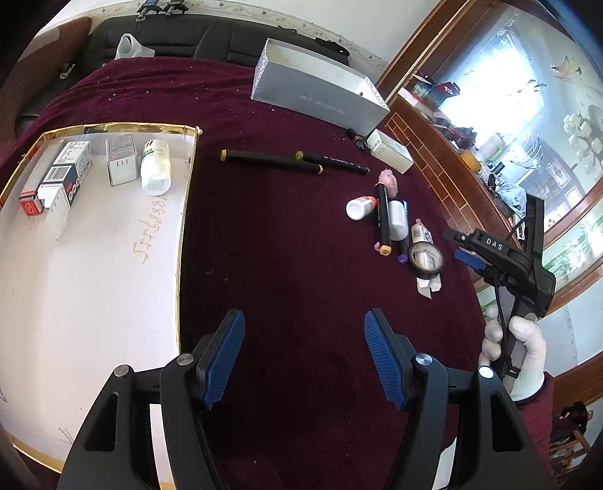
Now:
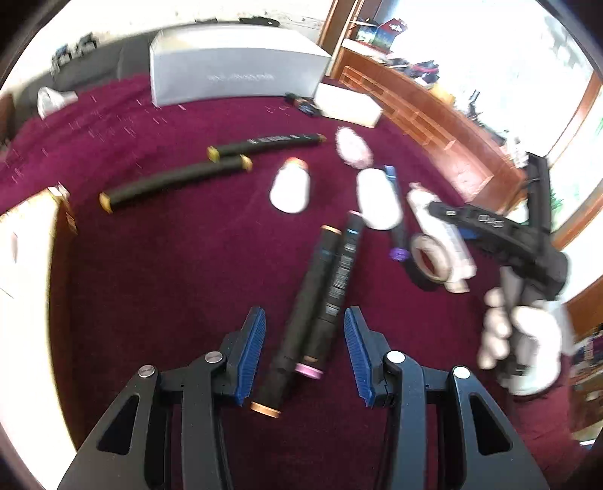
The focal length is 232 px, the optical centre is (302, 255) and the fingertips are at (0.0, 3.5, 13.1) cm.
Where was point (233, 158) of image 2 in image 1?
[312, 163]
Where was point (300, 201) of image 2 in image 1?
[360, 213]
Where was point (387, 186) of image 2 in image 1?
[403, 214]
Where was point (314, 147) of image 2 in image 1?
[362, 175]
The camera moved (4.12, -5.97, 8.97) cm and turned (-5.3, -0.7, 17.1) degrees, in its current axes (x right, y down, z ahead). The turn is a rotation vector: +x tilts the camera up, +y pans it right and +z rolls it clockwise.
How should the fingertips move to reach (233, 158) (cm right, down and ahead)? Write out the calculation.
In image 1: (312, 163)
Lens distortion: too large to triangulate
Depth by eye ≈ 20.3 cm
Right of the camera ≈ -6.7 cm
Down from the camera ≈ -9.4 cm
From the fingertips = (right, down, depth) − fingertips = (-6.7, -9.4, 20.3) − (0.0, 3.5, 13.1) = (-6.7, -12.9, 7.2) cm
Would closing now pinch that exact spot? no
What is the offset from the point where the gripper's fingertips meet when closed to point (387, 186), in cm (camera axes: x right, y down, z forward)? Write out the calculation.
In image 1: (403, 214)
Lens distortion: too large to triangulate
Depth by eye ≈ 21.0 cm
Right of the camera ≈ 8.4 cm
Down from the camera ≈ -6.9 cm
From the fingertips = (right, down, depth) − fingertips = (8.4, -6.9, 21.0) − (0.0, 3.5, 13.1) = (8.4, -10.4, 7.9) cm
Would closing now pinch that exact spot? no
